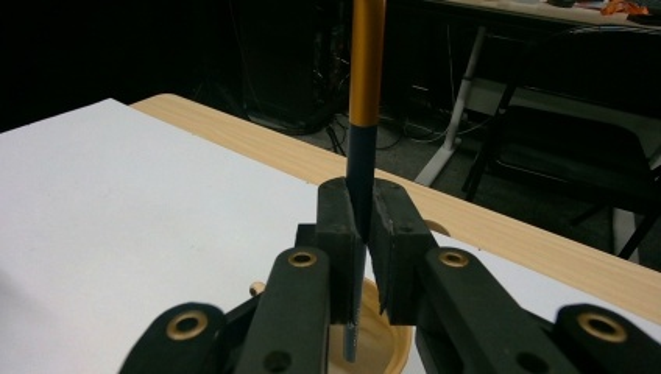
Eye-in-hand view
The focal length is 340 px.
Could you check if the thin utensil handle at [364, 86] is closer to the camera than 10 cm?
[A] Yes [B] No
A
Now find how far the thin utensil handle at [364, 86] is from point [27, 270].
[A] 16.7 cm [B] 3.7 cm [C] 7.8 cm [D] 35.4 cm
D
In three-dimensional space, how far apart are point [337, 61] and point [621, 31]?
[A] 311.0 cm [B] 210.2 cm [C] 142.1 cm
C
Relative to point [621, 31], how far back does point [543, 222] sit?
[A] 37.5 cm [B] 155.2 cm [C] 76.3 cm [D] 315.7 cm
C
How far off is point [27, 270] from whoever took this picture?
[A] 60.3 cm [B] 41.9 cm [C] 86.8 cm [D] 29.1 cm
D
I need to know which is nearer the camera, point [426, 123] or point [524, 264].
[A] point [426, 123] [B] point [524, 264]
B
